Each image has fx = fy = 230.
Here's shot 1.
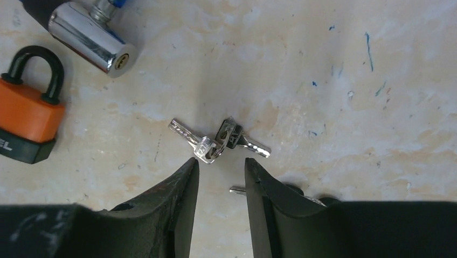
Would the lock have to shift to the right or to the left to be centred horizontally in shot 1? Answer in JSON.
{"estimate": "right"}
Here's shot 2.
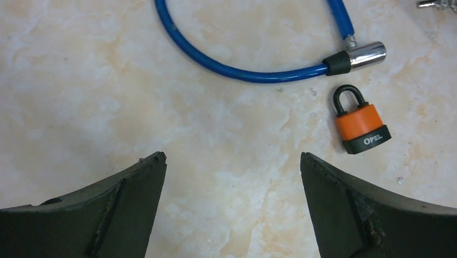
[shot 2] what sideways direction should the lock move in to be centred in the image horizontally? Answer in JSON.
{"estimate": "left"}
